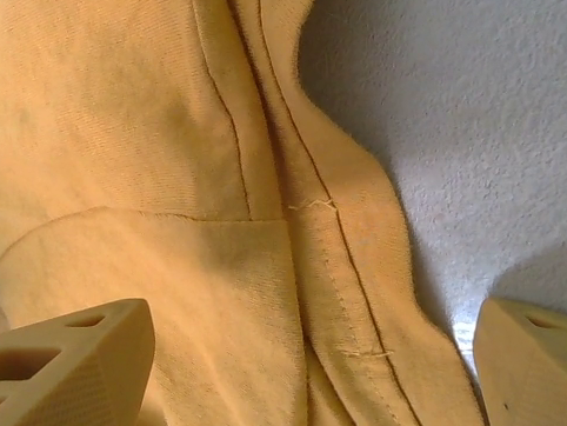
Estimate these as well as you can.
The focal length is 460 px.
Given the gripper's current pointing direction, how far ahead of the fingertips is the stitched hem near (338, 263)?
Roughly 0.013 meters ahead of the tips.
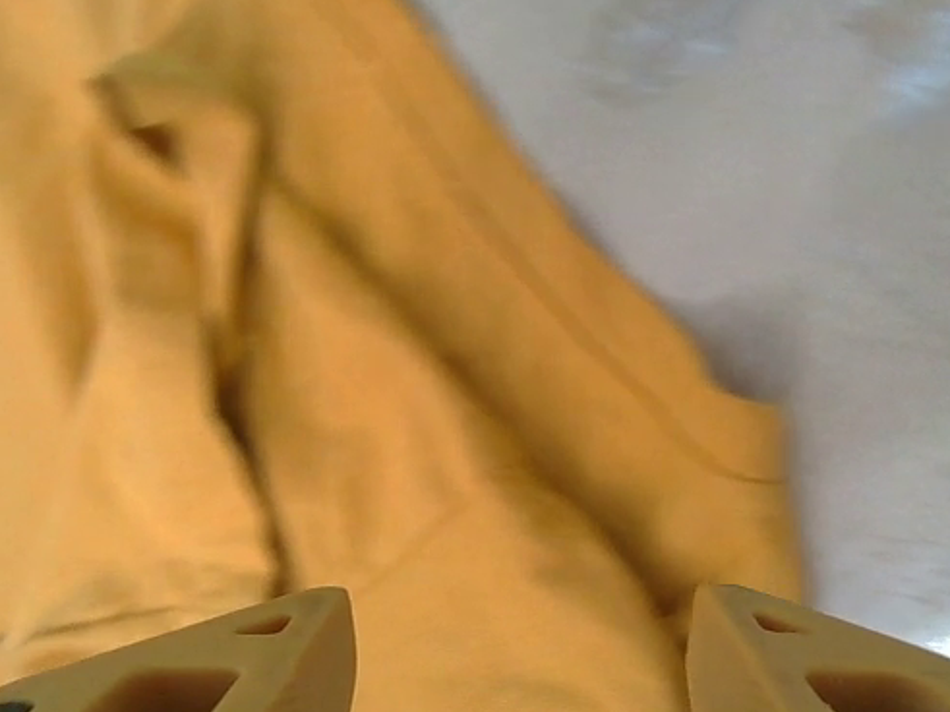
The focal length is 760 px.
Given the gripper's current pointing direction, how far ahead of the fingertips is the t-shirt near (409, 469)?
Roughly 0.084 meters ahead of the tips.
